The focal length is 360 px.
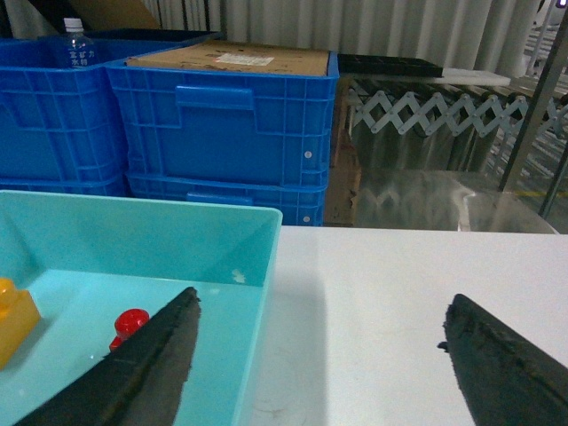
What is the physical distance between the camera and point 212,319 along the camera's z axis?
358 millimetres

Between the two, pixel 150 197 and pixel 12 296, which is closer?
pixel 12 296

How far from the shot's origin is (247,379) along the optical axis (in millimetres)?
197

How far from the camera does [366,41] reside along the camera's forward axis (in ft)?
6.045

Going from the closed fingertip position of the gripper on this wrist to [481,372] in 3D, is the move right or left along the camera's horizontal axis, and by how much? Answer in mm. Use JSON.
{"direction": "right", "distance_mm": 37}

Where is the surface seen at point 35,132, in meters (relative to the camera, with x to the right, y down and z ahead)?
(-0.351, -0.122, 0.487)

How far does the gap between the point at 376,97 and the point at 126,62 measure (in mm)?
963

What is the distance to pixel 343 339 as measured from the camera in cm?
35.4

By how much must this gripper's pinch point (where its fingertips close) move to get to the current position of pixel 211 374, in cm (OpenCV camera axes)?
(-7.6, 10.9, 20.3)

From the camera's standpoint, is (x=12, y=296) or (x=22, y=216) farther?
(x=22, y=216)

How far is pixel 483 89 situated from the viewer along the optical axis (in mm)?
1397

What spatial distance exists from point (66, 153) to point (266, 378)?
0.424 meters

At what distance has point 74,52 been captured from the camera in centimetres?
73.0

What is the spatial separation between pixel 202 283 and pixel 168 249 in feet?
0.178

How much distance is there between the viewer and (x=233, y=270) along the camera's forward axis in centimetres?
39.6

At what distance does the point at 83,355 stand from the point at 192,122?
324mm

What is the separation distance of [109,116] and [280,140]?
25.5 centimetres

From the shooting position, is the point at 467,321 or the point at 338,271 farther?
the point at 338,271

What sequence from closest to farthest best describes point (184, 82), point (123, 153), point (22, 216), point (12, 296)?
point (12, 296), point (22, 216), point (184, 82), point (123, 153)

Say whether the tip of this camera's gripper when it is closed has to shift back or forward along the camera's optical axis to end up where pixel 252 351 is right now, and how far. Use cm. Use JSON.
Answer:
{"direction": "forward", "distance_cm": 10.6}

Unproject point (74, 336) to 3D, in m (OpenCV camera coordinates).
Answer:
(-0.203, 0.110, 0.333)

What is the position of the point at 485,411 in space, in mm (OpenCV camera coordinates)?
(46, 45, 84)

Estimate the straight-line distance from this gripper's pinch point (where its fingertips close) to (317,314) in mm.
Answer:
292

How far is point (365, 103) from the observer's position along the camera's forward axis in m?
1.281

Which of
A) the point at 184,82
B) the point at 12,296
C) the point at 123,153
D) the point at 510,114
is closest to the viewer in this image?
the point at 12,296

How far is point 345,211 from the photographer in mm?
991

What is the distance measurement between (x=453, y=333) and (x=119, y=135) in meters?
0.566
